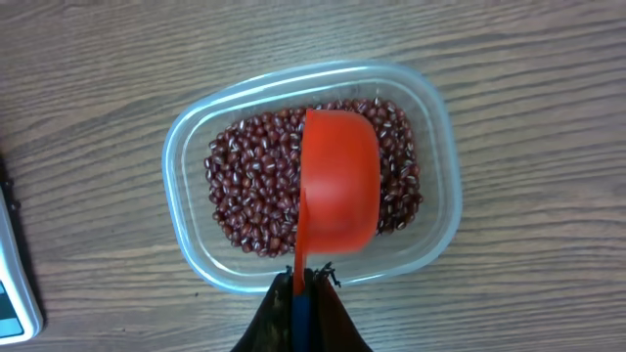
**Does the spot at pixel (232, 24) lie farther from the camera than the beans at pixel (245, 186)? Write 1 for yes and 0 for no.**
1

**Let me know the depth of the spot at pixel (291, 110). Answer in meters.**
Depth: 0.199m.

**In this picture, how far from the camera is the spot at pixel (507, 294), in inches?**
Roughly 9.3in.

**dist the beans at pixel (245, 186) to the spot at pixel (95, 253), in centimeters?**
Approximately 16.9cm.

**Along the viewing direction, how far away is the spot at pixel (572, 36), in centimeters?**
About 21.8cm.

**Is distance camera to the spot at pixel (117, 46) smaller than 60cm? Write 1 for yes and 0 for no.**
1

